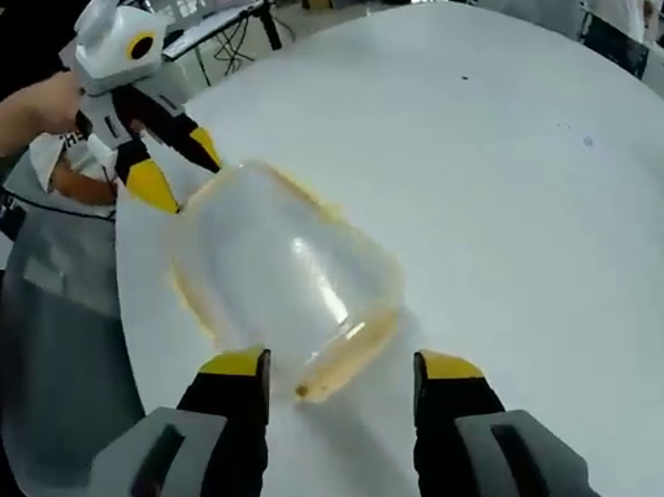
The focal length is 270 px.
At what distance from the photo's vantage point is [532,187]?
21.9 cm

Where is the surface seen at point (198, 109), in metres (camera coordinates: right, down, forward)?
(-0.295, -0.299, 0.494)

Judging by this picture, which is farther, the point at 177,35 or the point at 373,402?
the point at 177,35

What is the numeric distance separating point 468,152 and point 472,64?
0.851ft

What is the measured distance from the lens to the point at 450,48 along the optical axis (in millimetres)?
403

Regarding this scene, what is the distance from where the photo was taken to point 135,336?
24.6 centimetres

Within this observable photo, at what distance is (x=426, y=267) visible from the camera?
212 mm

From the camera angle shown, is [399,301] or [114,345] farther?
[114,345]

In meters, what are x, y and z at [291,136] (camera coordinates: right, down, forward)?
(-0.054, -0.147, 0.341)

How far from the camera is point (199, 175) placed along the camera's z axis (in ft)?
1.16

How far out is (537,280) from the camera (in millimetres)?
179

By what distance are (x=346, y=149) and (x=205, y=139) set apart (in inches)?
6.19

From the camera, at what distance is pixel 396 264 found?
0.724ft

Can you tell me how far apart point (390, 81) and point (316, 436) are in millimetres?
458

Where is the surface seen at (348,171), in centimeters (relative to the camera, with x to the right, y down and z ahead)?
(1.8, -8.1, 28.4)

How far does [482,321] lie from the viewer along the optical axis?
0.18 meters

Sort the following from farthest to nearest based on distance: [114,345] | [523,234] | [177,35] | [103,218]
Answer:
[177,35]
[103,218]
[114,345]
[523,234]

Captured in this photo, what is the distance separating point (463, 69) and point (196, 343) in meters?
0.54

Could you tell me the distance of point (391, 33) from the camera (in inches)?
19.51

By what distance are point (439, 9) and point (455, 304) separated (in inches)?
37.06

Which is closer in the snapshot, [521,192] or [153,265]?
[521,192]

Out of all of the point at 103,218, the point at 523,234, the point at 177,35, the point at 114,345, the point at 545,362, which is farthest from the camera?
the point at 177,35

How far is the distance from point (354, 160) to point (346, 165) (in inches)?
0.44
